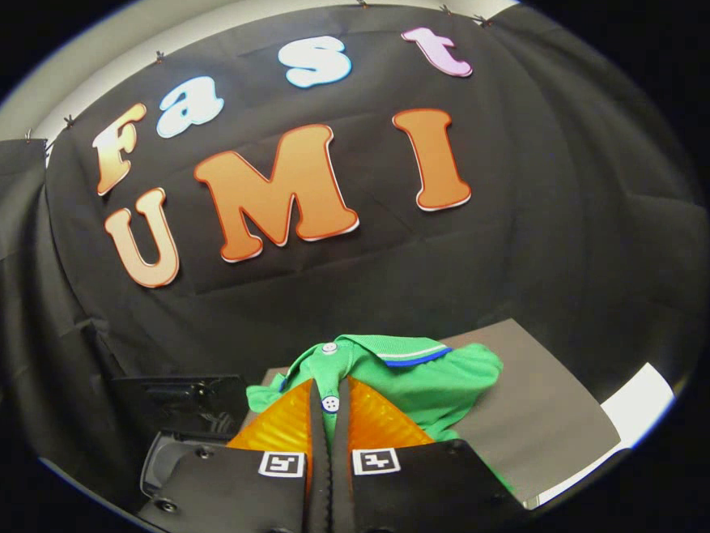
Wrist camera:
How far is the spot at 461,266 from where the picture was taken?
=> 69.4 cm
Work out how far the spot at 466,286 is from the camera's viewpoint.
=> 71.3 cm
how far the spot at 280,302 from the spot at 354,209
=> 34.4 cm
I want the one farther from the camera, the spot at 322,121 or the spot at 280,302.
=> the spot at 280,302
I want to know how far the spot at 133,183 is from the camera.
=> 52.9 cm
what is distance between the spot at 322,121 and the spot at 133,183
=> 59.7 cm
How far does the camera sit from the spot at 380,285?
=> 69.1 cm
